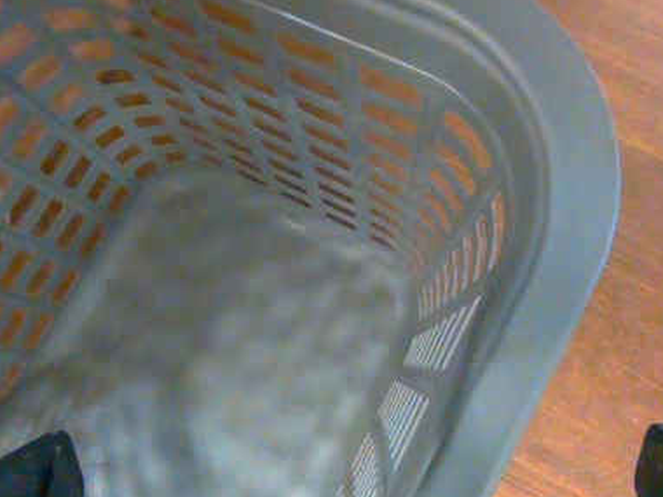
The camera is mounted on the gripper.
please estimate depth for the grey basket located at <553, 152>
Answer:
14.2 centimetres
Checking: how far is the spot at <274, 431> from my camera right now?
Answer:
38.5 centimetres
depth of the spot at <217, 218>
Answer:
42.8 centimetres
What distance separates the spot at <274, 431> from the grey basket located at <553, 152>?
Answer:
30.0 centimetres
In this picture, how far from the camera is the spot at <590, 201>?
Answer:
13.7 centimetres
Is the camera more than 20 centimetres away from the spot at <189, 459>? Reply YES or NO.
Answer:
YES
